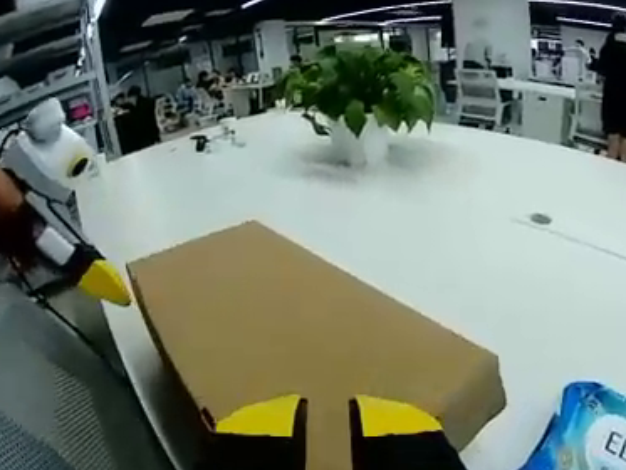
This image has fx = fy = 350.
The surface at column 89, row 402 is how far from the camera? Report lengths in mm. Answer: The surface at column 89, row 402 lies at roughly 253 millimetres from the camera.
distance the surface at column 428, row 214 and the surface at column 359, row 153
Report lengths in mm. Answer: The straight-line distance between the surface at column 428, row 214 and the surface at column 359, row 153 is 308 millimetres.
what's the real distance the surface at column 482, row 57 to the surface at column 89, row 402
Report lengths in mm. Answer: The direct distance between the surface at column 482, row 57 and the surface at column 89, row 402 works out to 5973 millimetres.
